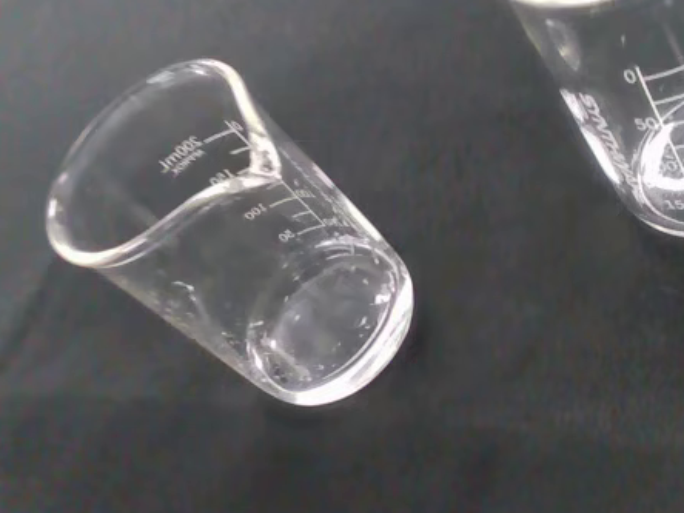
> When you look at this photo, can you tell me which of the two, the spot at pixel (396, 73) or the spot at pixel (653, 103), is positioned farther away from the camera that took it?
The spot at pixel (396, 73)
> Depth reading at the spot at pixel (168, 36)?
499 mm
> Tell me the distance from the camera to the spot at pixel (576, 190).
299 mm
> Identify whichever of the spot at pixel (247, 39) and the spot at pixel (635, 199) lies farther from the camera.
The spot at pixel (247, 39)
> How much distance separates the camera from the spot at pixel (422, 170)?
341 mm
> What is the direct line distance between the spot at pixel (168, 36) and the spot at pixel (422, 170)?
216 mm
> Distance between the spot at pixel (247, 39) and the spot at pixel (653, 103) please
274 mm
